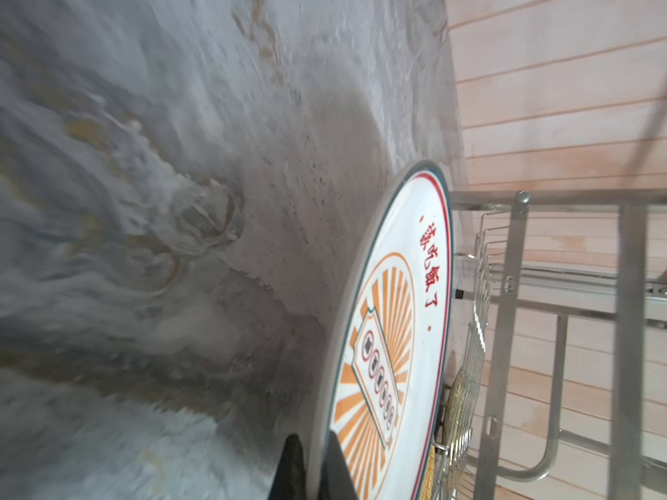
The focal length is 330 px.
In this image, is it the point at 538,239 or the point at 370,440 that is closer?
the point at 370,440

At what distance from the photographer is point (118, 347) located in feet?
0.260

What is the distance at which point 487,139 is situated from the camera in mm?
500

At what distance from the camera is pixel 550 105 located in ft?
1.412

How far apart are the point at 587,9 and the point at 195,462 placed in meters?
0.455

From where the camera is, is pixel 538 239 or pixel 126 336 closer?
pixel 126 336

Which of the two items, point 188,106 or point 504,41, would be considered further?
point 504,41

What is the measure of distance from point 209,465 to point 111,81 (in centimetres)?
11.4

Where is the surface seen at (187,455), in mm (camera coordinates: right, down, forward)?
(-48, 63, 101)

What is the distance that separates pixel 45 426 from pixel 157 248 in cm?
4.5

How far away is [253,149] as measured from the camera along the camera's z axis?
11.7 centimetres

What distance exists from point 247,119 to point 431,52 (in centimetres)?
24.3

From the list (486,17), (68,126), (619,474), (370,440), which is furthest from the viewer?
(486,17)

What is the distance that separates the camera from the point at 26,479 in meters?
0.064

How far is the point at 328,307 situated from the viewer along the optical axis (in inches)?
6.97

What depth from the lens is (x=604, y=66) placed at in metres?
0.376

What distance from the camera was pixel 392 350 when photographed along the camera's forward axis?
0.567 feet

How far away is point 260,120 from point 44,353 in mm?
92

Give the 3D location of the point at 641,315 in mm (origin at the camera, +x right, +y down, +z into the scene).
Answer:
(182, 37, 206)

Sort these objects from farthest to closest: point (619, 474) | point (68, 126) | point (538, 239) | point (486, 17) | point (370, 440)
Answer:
point (538, 239) > point (486, 17) > point (619, 474) > point (370, 440) > point (68, 126)

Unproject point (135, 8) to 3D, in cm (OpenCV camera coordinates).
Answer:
(-4.8, -5.4, 7.8)

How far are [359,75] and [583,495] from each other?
0.877m

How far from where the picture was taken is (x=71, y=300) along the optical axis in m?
0.070
